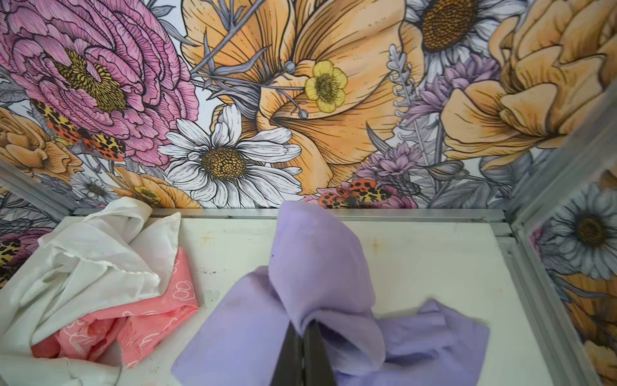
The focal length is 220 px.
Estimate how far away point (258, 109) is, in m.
0.341
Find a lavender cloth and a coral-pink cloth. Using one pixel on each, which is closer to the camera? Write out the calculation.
Lavender cloth: pixel (427, 349), depth ≈ 30.3 cm
Coral-pink cloth: pixel (138, 323), depth ≈ 37.4 cm
Compare the depths: 30.3 < 37.4
Closer: lavender cloth
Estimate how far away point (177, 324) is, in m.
0.384
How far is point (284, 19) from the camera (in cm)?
25.0
